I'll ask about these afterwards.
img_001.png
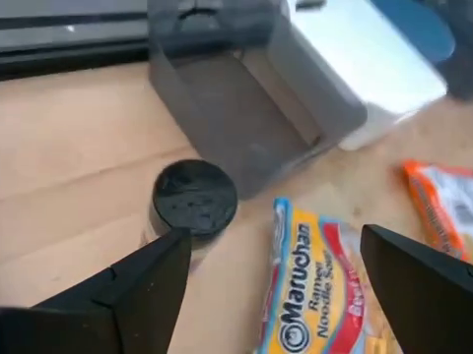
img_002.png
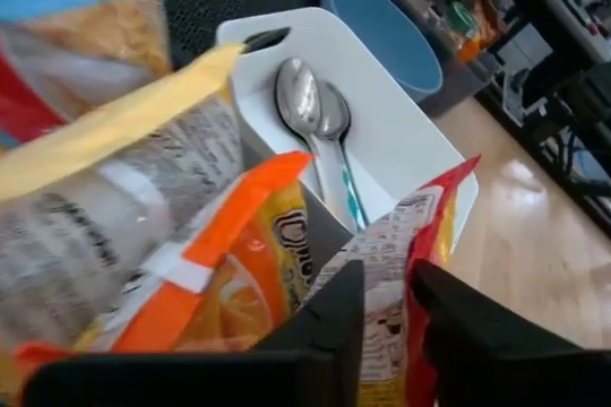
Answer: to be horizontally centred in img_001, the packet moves left.
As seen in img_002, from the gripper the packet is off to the left.
